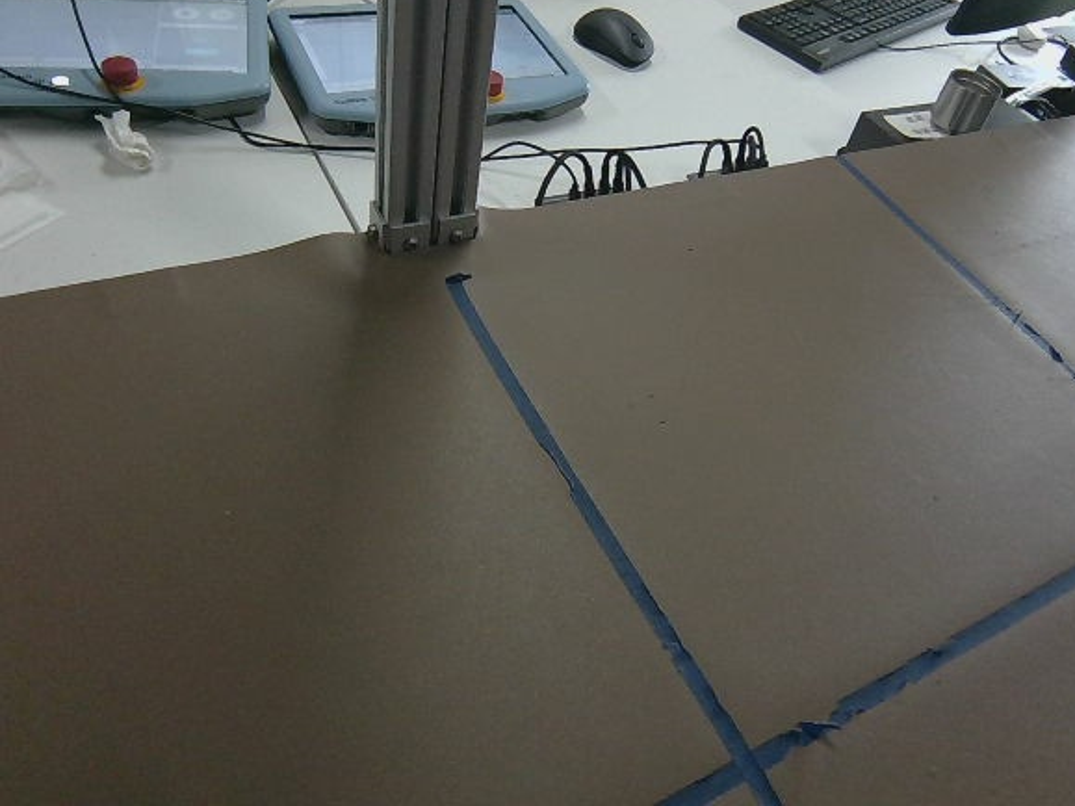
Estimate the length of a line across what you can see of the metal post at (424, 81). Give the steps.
True size: about 6.3 cm
Opposite edges: (379, 80), (487, 83)
Apparent size = sqrt((487 - 379)^2 + (83 - 80)^2) = 108 px
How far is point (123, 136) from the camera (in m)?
0.743
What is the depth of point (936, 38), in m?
1.304
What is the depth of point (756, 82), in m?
1.088
